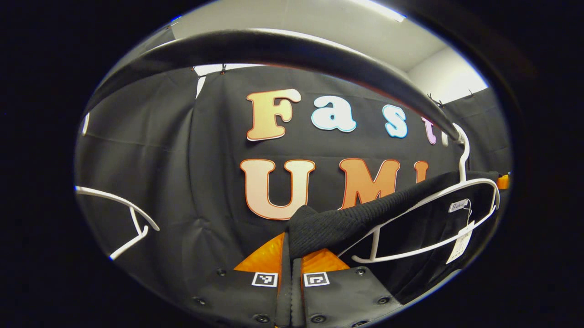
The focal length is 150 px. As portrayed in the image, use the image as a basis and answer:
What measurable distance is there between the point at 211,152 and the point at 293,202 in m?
0.50

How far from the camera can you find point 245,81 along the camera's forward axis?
2.400 feet

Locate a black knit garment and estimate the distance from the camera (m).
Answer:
(328, 223), 0.122 m

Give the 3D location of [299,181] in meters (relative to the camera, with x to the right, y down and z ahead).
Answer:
(0.036, 0.078, 0.640)

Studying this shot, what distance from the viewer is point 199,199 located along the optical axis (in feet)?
1.98

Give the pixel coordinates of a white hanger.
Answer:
(424, 228)

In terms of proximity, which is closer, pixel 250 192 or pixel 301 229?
pixel 301 229

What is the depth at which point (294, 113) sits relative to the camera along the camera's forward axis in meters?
0.69

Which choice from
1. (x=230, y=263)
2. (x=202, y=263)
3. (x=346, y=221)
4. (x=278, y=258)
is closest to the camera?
(x=278, y=258)

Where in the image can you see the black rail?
(273,45)

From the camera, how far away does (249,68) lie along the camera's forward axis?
74.6 centimetres

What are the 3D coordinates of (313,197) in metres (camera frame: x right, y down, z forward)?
(0.098, 0.163, 0.635)

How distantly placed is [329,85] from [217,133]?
0.71 m

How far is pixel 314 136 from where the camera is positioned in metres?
0.67

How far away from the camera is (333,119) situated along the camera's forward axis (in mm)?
684

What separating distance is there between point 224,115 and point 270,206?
59.1 centimetres

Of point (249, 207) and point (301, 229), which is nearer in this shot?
point (301, 229)

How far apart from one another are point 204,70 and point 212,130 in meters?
0.67

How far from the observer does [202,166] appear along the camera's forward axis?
637 mm

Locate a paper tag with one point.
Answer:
(461, 243)

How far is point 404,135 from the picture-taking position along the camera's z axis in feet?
2.19
